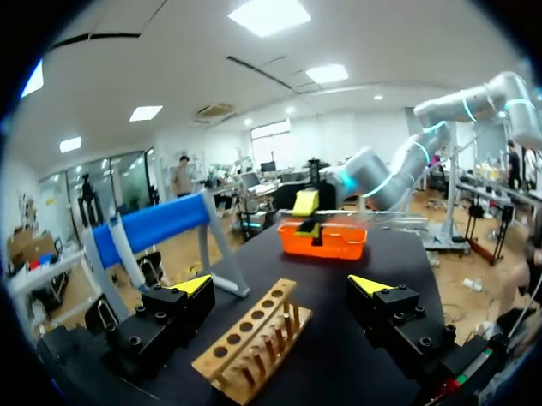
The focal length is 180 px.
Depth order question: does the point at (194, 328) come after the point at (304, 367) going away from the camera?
no
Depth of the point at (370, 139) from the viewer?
4.27 meters
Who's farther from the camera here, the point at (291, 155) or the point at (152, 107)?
the point at (291, 155)
